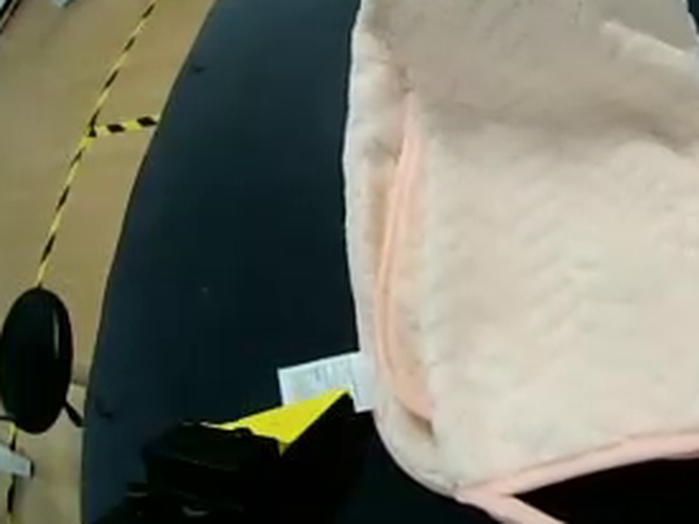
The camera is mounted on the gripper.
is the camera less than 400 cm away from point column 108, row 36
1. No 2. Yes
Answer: 2
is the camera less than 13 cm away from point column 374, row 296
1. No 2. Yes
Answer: 1
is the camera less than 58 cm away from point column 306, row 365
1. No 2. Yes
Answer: 2
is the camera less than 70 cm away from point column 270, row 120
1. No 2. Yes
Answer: 2
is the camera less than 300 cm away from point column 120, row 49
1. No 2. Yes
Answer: 2
